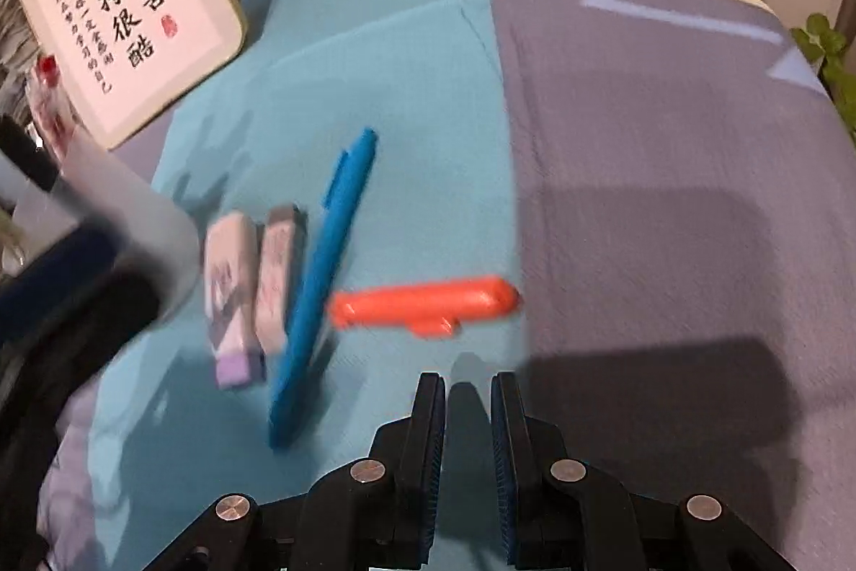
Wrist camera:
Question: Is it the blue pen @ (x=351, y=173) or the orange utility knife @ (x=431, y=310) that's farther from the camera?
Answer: blue pen

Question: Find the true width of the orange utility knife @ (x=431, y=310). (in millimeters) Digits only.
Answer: 19

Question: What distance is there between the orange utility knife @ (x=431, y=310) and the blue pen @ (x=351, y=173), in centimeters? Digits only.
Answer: 7.7

